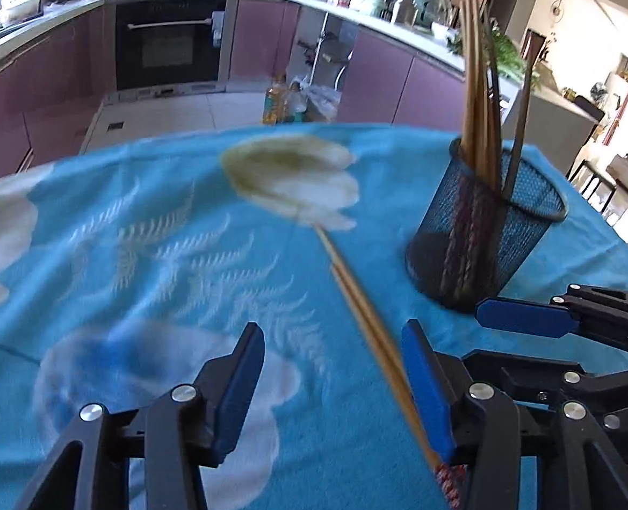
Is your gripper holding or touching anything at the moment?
The open gripper at the bottom doesn't appear to be holding anything, though some thin sticks lie on the cloth near its right finger.
How far is point <538, 280> beyond point <560, 390> as seen from the camera?
Approx. 17 cm
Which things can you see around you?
I can see a blue patterned cloth, a black mesh cup with sticks in it, sticks lying on the cloth, black gripper parts, purple cabinets, an oven and some bottles on the floor.
Which is nearer in depth, point <218, 399> or the oven located at <169, 42>?
Point <218, 399>
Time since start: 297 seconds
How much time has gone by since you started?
297 seconds have gone by since the start.
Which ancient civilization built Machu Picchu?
Machu Picchu was built by the Inca civilization in the 15th century.
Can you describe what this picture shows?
A blue flower-patterned cloth is in the foreground with a mesh cup of thin sticks and black robotic gripper parts, while a kitchen with purple cabinets is in the background.
Quick check: how far is the oven located at <169, 42> from point <218, 399>?
Approx. 237 cm
